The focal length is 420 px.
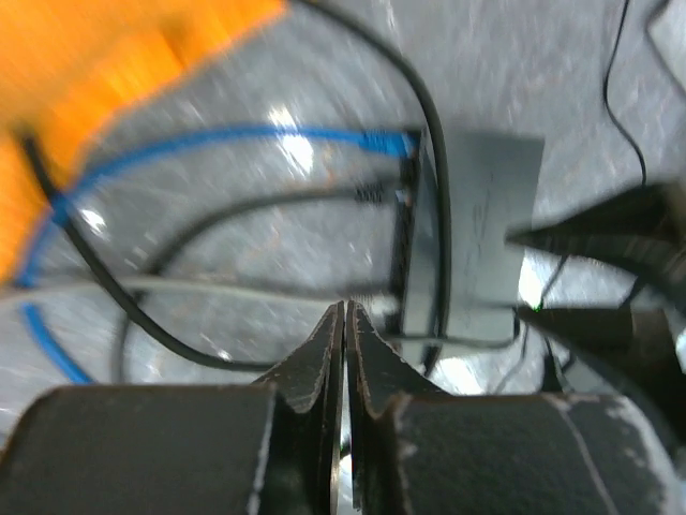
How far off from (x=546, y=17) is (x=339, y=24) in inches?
6.20

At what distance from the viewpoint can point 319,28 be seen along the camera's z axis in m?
0.225

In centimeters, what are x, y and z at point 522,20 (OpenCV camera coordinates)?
(11.7, -16.0, 27.9)

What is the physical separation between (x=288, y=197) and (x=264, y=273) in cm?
4.7

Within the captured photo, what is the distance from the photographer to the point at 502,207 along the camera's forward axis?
28.4 cm

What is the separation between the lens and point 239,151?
225mm

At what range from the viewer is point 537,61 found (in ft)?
0.963

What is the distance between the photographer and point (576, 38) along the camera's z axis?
30.3 centimetres

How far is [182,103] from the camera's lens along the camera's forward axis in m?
0.207

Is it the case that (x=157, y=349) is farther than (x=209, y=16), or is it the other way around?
(x=157, y=349)

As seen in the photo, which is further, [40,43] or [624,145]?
[624,145]

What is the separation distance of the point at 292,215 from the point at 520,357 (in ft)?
0.840

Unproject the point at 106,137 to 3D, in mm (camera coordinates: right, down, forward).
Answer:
(-115, -57, 197)

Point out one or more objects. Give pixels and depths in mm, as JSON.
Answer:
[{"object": "box", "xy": [486, 220], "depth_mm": 281}, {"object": "black plug", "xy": [375, 194], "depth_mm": 268}, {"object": "blue plug", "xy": [394, 143], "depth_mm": 248}]

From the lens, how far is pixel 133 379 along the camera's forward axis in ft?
0.768

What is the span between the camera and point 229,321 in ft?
0.817

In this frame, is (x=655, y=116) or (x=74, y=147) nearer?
(x=74, y=147)

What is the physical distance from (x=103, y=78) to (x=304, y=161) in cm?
10.5
